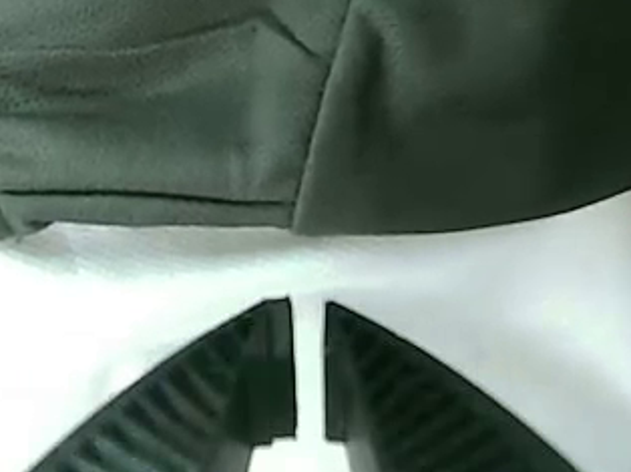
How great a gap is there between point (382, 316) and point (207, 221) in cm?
3.8

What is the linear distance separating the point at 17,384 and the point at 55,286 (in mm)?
19

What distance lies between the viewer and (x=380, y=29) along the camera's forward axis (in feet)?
0.492

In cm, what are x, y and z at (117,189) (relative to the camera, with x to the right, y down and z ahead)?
(-3.2, -0.7, 14.7)

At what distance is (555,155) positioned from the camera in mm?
156

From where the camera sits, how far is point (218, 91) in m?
0.154

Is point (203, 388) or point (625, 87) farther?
point (625, 87)

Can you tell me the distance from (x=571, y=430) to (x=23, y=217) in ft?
0.357

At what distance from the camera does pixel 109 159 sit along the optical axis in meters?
0.148

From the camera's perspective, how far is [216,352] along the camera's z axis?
0.394ft

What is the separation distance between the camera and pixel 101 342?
6.18 inches

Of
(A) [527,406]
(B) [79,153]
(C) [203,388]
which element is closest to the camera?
(C) [203,388]

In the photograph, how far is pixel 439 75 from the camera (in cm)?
15.0

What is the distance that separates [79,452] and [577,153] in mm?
98

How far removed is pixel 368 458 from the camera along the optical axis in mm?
107

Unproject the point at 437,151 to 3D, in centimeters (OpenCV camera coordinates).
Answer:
(2.0, -1.4, 15.1)
